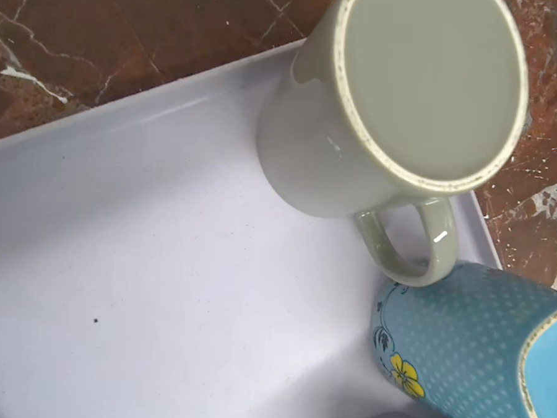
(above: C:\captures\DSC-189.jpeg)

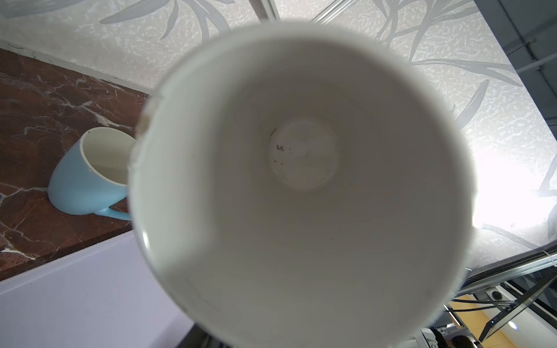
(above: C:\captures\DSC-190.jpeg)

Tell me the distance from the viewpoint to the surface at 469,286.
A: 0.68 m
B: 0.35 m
A

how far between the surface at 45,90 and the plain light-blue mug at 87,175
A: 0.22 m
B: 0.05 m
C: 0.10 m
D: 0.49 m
A

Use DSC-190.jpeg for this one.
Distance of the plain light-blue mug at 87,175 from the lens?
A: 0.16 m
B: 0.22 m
B

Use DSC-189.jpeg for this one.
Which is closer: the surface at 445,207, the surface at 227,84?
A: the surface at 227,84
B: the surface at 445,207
B

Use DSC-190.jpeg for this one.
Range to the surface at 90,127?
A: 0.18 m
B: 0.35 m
B

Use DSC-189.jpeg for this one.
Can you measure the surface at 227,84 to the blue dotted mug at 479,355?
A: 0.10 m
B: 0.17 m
B

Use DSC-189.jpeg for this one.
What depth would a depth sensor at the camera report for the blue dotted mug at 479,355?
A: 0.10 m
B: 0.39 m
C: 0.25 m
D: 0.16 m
D

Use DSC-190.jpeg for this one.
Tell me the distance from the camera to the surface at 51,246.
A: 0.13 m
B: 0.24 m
B

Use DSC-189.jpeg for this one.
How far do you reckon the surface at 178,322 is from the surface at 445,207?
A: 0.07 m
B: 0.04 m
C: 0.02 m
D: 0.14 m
D

